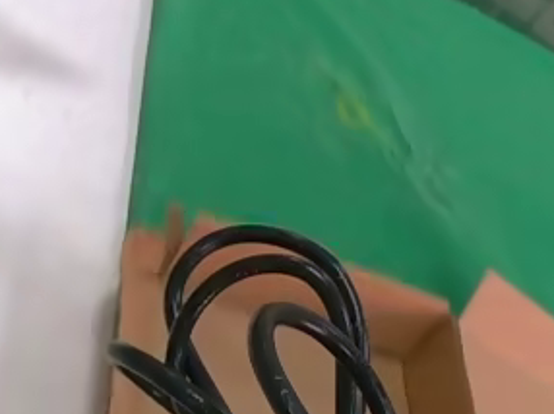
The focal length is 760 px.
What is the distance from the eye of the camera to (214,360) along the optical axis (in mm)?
416

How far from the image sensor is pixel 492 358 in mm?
473

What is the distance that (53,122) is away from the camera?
486 millimetres

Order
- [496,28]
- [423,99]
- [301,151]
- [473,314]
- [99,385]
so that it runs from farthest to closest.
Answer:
[496,28]
[423,99]
[301,151]
[473,314]
[99,385]

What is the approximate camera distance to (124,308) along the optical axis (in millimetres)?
369

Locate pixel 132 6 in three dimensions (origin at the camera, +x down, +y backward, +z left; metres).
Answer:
(-0.147, -0.600, 0.106)

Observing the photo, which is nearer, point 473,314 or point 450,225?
point 473,314

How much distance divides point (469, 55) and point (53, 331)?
0.58 meters

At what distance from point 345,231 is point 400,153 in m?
0.12

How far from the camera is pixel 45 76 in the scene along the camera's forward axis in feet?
1.67

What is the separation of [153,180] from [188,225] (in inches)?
3.47

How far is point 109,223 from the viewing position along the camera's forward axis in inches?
17.95

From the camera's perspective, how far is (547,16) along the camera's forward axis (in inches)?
136.13

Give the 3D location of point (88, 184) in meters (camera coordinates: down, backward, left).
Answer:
(-0.012, -0.468, 0.111)

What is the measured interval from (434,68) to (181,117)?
32.0cm

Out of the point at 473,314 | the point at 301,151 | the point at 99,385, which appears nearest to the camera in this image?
the point at 99,385

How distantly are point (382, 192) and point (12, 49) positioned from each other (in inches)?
10.86

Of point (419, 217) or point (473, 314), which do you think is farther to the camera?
point (419, 217)

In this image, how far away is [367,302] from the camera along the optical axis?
0.45m

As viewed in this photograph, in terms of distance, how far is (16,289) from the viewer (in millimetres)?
400

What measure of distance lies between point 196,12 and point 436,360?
1.113 ft

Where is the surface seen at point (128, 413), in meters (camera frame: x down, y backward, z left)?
(0.094, -0.344, 0.067)

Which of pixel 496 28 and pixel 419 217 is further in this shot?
pixel 496 28
